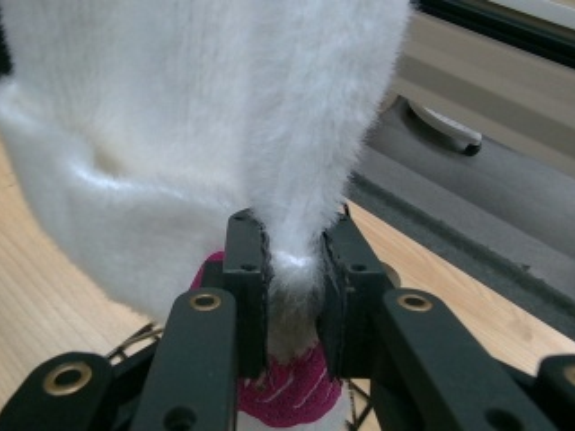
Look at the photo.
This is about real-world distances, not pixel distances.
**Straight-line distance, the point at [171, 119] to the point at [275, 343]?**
Approximately 87 millimetres

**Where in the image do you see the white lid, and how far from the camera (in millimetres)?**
White lid not found

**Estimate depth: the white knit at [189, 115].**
Approximately 131 millimetres

